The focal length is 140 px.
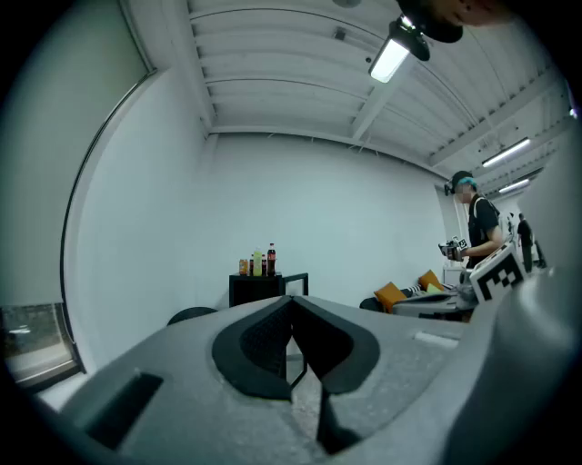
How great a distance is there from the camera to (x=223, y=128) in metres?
1.418

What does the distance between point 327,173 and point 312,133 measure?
0.583m

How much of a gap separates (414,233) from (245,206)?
2456mm

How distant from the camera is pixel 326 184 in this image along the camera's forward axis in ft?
5.375

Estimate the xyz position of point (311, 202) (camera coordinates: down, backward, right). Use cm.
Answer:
(-32.2, -155.7, 23.1)

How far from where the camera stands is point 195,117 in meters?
1.078

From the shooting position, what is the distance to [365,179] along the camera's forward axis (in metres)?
1.768

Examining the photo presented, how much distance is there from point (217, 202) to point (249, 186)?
394 mm

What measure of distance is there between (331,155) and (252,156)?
1.077 m

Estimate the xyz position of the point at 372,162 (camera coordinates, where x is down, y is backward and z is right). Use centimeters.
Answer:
(-108.2, -187.6, 128.9)

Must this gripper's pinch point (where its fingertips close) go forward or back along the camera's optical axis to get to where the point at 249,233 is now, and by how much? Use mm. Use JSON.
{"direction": "forward", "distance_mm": 1268}

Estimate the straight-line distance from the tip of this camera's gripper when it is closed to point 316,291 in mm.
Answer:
1398

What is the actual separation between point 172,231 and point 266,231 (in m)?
0.900

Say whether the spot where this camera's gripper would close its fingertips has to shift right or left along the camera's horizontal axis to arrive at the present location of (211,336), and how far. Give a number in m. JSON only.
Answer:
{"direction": "left", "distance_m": 0.047}

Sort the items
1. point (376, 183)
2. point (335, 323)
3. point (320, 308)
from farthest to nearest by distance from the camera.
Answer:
1. point (376, 183)
2. point (320, 308)
3. point (335, 323)

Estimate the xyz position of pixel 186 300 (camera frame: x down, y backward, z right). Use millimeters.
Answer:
(723, -1116, -1069)

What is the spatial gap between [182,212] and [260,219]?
802 mm

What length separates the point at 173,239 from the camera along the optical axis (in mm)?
1005

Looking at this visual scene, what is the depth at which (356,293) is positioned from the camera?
1405mm

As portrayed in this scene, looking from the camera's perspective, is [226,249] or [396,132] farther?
[396,132]

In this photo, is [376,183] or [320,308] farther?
[376,183]

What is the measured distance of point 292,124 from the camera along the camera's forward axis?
1536mm

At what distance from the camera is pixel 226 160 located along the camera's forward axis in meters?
1.508

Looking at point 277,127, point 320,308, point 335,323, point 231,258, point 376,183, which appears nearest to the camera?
point 335,323

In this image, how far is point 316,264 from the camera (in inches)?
55.67

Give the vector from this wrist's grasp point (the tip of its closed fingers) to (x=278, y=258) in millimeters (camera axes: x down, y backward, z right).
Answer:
(237, -1261, -137)
